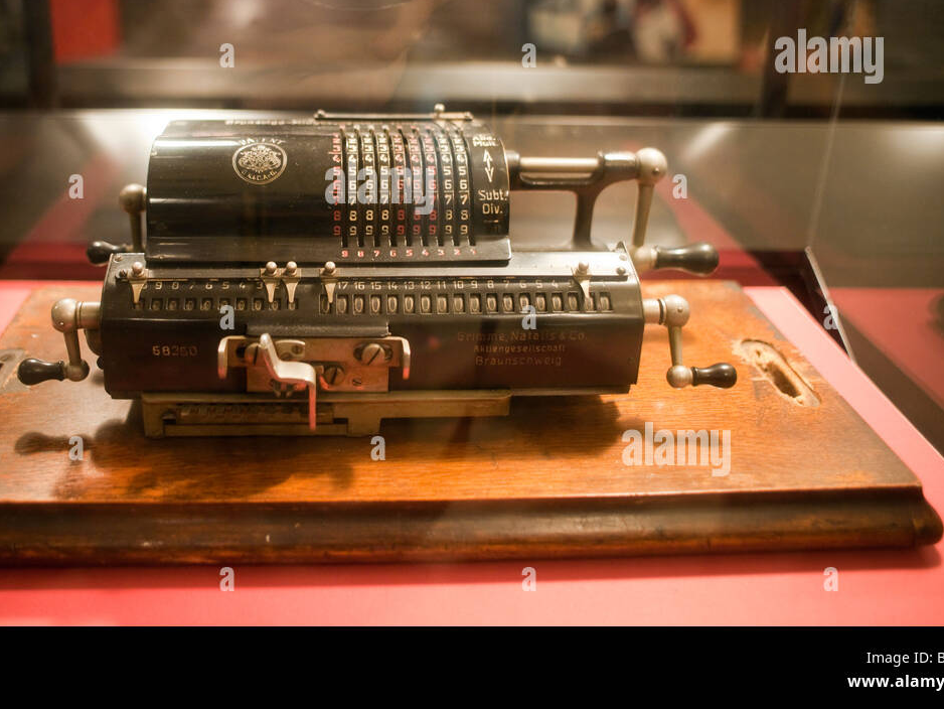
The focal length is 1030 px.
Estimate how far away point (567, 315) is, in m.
0.507
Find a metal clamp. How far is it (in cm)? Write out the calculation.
Position in the image: (314, 364)
Edge pixels: (216, 363), (410, 364)
Span in pixels = sqrt((410 - 216)^2 + (364 - 363)^2) = 194 px
Physical span: about 9.3 cm
Depth = focal length * physical span / span in pixels = 1030 * 9.3 / 194 = 49.4 cm
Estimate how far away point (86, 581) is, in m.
0.472
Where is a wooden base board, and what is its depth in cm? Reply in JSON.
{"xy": [417, 477], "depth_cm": 50.2}
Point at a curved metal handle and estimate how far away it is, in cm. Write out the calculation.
Position in the image: (675, 331)
Edge pixels: (652, 298), (718, 388)
Span in pixels = sqrt((718 - 652)^2 + (388 - 298)^2) = 112 px
Physical span: about 5.6 cm
Depth = focal length * physical span / span in pixels = 1030 * 5.6 / 112 = 51.5 cm
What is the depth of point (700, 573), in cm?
48.2
